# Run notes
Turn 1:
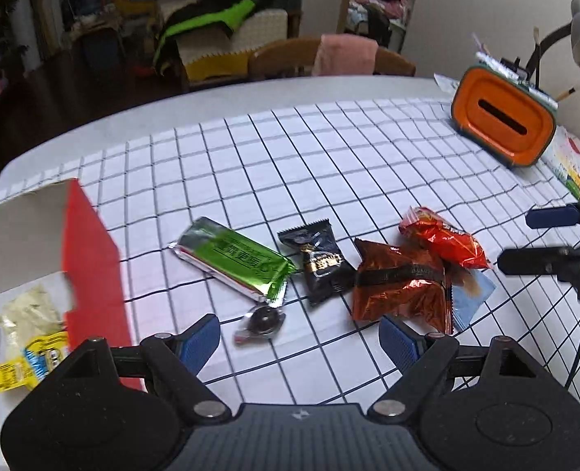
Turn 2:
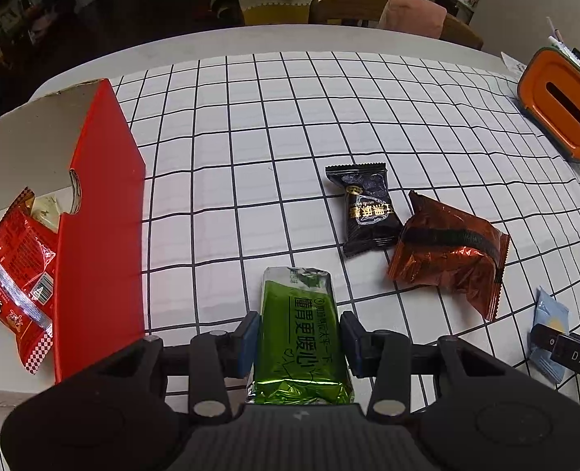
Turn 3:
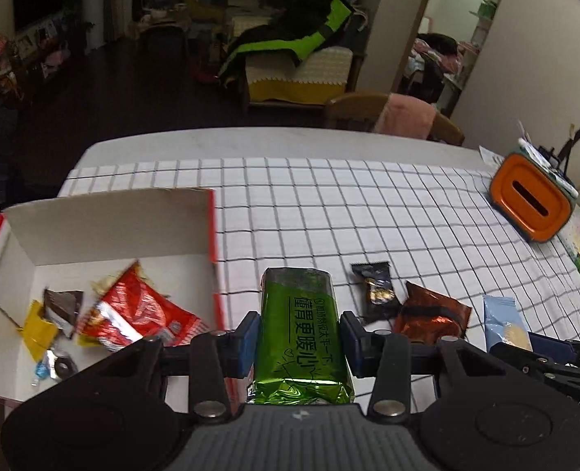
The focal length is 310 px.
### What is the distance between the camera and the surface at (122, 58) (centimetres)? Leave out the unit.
271.2

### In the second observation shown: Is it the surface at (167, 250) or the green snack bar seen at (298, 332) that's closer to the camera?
green snack bar seen at (298, 332)

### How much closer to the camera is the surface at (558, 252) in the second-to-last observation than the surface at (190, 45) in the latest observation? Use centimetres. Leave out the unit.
272.5

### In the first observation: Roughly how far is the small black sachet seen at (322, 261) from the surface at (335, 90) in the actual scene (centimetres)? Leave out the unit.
38.7

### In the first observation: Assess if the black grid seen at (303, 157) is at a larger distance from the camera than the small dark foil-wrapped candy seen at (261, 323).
Yes.

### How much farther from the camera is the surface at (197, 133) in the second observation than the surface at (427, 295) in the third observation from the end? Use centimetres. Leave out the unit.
5.5

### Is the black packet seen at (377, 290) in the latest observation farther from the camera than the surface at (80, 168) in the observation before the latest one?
Yes.

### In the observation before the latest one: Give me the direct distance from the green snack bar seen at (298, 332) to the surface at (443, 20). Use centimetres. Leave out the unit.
77.7

